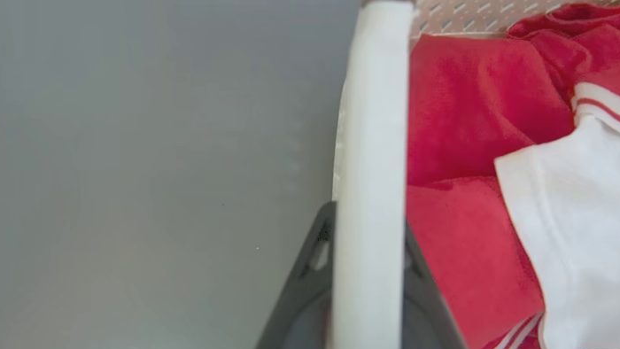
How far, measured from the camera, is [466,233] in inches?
5.62

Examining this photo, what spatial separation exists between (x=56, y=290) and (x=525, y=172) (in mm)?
204

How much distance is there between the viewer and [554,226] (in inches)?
5.75

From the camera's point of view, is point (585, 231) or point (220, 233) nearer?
point (585, 231)

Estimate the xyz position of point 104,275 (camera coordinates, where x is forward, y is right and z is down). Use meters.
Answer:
(0.205, -0.095, 0.047)

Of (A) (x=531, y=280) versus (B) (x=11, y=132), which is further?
(B) (x=11, y=132)

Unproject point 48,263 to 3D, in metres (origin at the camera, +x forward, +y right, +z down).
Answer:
(0.199, -0.117, 0.040)

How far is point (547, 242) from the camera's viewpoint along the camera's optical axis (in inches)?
5.77

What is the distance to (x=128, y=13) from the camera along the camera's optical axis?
0.655 feet

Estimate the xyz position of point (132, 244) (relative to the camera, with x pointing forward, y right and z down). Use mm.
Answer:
(208, -83, 33)

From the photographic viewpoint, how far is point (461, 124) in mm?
155

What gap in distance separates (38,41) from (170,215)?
3.64 inches

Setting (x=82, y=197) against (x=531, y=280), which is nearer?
(x=531, y=280)

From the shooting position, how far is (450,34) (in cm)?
18.5

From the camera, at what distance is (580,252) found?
14.8 cm

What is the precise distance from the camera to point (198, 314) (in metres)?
0.22

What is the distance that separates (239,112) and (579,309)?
0.17 m

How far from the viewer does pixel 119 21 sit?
0.20m

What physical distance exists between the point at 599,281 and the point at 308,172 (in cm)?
13.7

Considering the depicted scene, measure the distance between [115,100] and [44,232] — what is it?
6.6 centimetres
